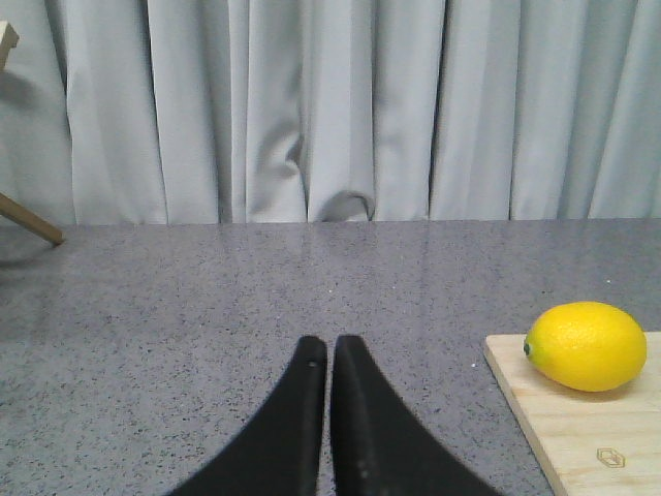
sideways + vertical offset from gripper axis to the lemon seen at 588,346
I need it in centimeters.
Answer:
right 18.6 cm, down 13.5 cm
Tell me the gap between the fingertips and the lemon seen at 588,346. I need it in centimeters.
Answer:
31.3 cm
